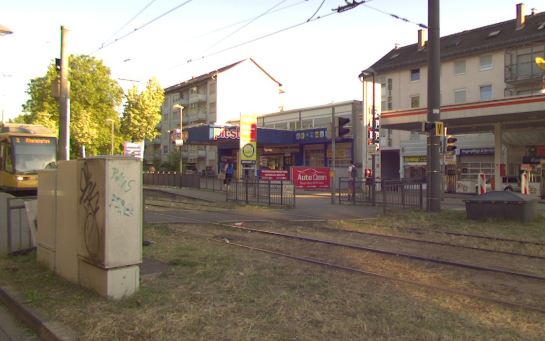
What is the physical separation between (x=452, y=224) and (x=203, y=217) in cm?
684

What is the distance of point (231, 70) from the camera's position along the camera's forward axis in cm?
7098

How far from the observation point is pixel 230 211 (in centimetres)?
1564

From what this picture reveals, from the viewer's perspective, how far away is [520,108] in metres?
22.3

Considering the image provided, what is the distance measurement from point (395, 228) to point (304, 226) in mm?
2225

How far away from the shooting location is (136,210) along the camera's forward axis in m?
4.89

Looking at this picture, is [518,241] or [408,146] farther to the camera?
[408,146]

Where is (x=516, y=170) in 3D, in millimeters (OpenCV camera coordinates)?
(19723, 21, 35917)

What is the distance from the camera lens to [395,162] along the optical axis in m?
52.3

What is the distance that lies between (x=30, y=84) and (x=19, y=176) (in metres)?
52.0

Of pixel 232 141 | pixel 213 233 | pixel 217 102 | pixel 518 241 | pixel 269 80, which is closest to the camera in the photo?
pixel 518 241

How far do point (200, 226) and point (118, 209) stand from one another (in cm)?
691

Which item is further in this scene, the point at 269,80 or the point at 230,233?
the point at 269,80

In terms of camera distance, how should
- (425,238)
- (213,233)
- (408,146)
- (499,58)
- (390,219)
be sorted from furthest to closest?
(408,146), (499,58), (390,219), (213,233), (425,238)

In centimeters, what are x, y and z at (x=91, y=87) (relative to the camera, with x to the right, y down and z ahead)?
(-2414, -1083, 6492)

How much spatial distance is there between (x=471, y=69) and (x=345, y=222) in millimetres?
32513

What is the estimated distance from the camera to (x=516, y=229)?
1003cm

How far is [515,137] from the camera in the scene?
113ft

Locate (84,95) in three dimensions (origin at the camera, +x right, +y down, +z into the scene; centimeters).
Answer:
(-2582, -1015, 6690)

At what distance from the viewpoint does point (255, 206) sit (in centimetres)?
1752

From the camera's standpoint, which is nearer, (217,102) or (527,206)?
(527,206)

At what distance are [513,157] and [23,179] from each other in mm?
33623

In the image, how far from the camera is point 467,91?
128 feet
